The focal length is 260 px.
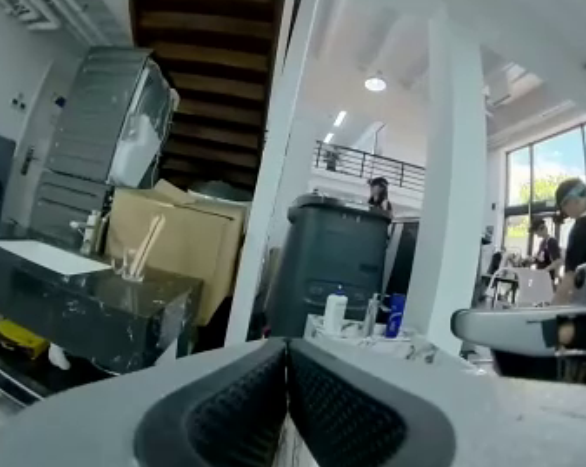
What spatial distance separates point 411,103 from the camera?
16.209 feet

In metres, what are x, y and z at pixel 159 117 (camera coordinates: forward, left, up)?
(1.540, 0.902, 0.773)

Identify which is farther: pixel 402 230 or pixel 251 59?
pixel 251 59

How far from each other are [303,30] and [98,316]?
5.347 feet

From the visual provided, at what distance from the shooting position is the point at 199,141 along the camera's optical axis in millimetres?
2712

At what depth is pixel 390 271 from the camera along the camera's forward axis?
5.259 ft

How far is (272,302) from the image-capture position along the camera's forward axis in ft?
4.78

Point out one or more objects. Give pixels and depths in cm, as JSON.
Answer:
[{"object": "white pillar", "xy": [456, 172], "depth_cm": 108.5}, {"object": "large dark bin", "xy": [338, 259], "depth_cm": 133.8}, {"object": "dark table", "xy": [59, 283], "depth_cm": 48.7}]

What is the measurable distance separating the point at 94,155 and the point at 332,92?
4780mm

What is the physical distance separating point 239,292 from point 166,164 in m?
2.46

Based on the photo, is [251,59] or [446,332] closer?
[446,332]

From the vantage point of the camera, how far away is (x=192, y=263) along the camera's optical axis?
985 millimetres

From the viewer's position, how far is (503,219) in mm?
5440

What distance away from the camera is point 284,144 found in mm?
1238

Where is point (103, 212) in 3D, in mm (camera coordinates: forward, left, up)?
(1205, 1003, 94)

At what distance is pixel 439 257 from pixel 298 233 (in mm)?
698

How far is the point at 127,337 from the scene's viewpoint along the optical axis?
1.627 feet

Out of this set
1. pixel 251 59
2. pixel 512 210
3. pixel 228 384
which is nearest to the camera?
pixel 228 384
